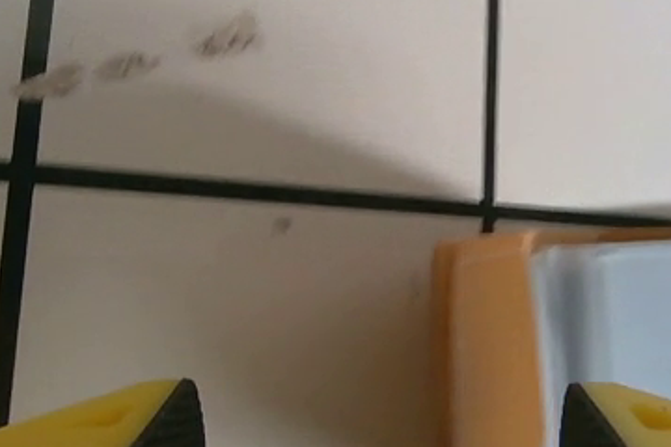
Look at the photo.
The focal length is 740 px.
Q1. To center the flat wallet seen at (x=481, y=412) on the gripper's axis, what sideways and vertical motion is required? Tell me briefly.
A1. It's 2.2 cm right and 4.7 cm down.

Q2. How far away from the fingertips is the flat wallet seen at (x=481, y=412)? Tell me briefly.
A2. roughly 6.9 cm

